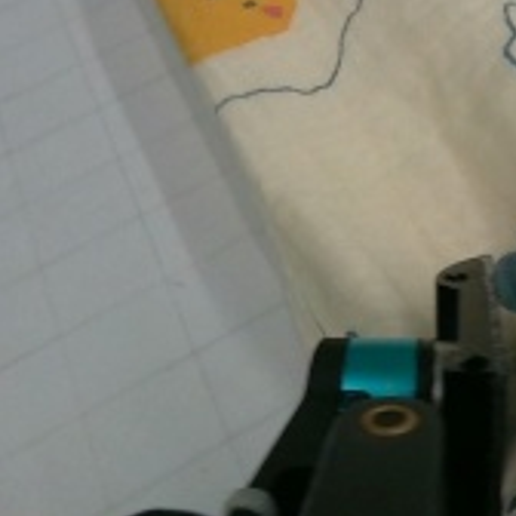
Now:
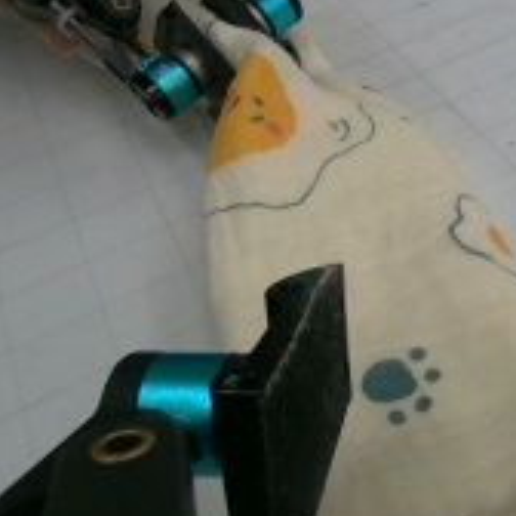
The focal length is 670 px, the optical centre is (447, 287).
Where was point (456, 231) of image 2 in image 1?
[512, 52]
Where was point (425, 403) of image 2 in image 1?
moved
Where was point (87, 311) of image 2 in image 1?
[103, 163]
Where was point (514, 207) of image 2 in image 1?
out of view
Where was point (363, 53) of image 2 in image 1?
out of view
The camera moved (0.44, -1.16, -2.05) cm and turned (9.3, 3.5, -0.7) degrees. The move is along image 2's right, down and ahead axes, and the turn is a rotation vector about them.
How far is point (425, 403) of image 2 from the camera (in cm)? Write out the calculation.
In image 1: it moved, so can't triangulate
Depth by eye ≈ 11.6 cm
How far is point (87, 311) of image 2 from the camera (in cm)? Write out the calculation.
In image 1: (103, 163)
Lens distortion: small
With the camera's turn undone = (103, 163) rotated by (-9.3, -3.5, 0.7) degrees = (57, 266)
Shift in y = 266 - 311 = -45 px
Pixels from centre = 266 - 287 = -21 px
Depth = (focal length · move down - pixels from centre · move ahead) / shift = (670 · (-1.16) - (-21) · (-2.05)) / (-45) = (-777.2 - 43.05) / (-45) = -820.25 / (-45) = 18.2 cm
